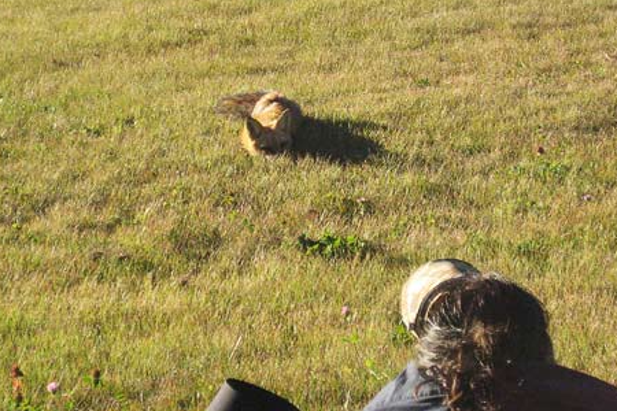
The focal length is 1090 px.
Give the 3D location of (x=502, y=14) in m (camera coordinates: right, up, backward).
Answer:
(2.29, 2.25, -12.83)

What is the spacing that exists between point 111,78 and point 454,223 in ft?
17.1

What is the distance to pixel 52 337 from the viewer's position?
5173 mm

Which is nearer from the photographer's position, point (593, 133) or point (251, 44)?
point (593, 133)

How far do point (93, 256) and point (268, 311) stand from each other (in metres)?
1.36

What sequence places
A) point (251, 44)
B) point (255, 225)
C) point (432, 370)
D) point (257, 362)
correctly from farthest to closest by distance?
point (251, 44)
point (255, 225)
point (257, 362)
point (432, 370)

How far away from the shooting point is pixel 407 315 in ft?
14.6

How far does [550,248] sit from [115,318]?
2.56 metres

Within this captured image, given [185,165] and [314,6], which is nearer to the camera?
[185,165]

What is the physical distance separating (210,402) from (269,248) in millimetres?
2067

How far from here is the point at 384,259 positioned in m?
6.21

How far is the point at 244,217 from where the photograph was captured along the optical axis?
7.02 metres

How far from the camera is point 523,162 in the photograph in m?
8.00

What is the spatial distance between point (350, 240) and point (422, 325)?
297 centimetres

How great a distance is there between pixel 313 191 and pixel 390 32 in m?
5.27

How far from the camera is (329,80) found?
34.4 feet

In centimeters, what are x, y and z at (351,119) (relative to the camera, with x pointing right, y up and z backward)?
(36, 71, -906)

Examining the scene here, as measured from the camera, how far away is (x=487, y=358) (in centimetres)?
305

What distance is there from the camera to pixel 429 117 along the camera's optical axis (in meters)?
9.10

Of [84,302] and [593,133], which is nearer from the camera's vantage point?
[84,302]

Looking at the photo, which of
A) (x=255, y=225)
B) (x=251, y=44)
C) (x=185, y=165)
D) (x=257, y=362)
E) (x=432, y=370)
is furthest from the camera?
(x=251, y=44)

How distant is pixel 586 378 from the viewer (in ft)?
10.6

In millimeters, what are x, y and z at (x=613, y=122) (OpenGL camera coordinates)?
(2482, 675, -8893)
